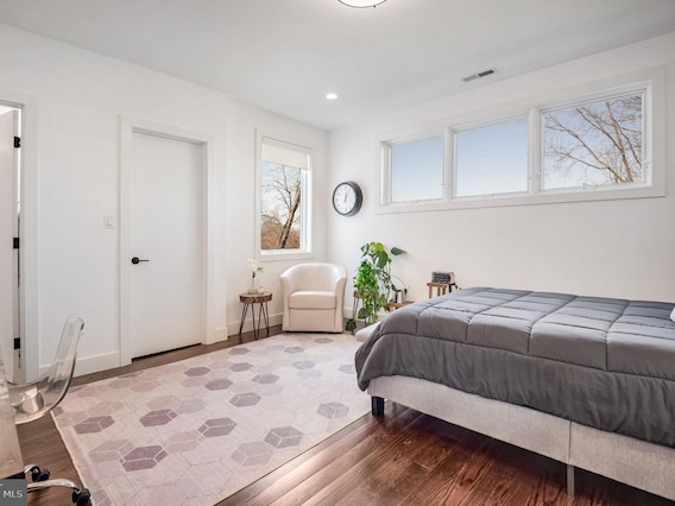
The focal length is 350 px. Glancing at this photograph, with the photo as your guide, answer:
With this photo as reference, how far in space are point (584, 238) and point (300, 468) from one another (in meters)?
3.05

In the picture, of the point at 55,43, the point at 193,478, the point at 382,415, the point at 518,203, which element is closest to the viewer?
the point at 193,478

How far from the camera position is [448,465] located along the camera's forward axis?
5.93ft

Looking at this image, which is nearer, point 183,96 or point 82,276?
point 82,276

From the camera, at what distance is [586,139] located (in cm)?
338

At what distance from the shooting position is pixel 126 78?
319 centimetres

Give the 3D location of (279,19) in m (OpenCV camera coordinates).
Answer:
(-0.43, -1.70, 2.57)

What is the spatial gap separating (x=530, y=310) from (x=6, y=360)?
376 centimetres

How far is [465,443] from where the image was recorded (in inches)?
79.1

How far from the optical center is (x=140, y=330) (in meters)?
3.42

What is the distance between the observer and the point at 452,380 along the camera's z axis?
192 cm

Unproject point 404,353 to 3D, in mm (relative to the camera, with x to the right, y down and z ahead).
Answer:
(392, 592, 2105)

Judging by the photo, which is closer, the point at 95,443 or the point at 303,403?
the point at 95,443

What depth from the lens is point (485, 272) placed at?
381 centimetres

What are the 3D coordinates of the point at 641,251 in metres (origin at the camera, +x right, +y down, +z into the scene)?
(2.49, -0.01, 3.00)

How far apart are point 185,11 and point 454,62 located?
228 centimetres

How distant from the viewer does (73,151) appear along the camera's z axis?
2.89m

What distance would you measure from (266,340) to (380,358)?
213cm

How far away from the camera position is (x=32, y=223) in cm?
269

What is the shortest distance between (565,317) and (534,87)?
258cm

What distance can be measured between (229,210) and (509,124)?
321 centimetres

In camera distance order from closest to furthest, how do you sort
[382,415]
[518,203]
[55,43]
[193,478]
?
[193,478] < [382,415] < [55,43] < [518,203]

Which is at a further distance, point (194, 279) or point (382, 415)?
point (194, 279)
